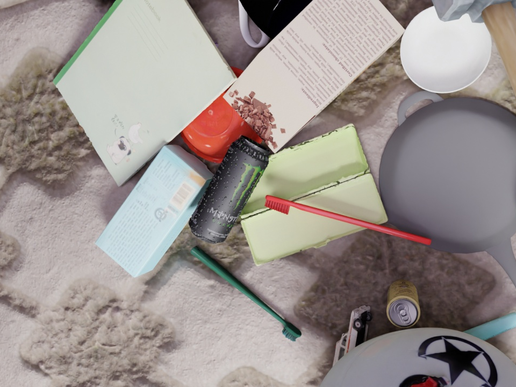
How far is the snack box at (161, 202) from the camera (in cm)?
66.6
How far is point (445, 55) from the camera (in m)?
0.580
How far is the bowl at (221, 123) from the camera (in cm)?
64.2
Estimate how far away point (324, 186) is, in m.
0.628
